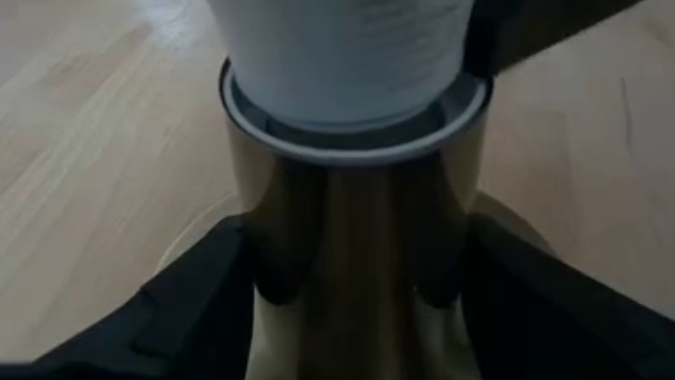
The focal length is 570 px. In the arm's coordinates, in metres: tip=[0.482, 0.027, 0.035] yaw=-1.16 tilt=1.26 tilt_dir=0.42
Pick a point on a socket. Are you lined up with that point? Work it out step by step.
Socket: pixel (352, 264)
Where the gripper would land, going straight down: (357, 366)
Error right in the image ≈ -0.003 m
Error up in the image ≈ -0.018 m (as if seen from straight overhead; perspective puts the point's pixel above the landing spot)
Image right, in the arm's axes = (cos(yaw), sin(yaw)) = (cos(-1.16), sin(-1.16)) = (0.399, -0.917)
Image up, in the arm's axes = (-sin(yaw), cos(yaw)) = (0.917, 0.399)
Move = error right × image right + error up × image up = -0.003 × (0.399, -0.917) + (-0.018) × (0.917, 0.399) = (-0.018, -0.004) m
Target = tip + move = (0.482, 0.027) + (-0.018, -0.004) = (0.464, 0.023) m
Distance to move = √((-0.018)² + (-0.004)²) = 0.018 m
Lined up (within 0.02 m)? 0.018 < 0.02, so yes
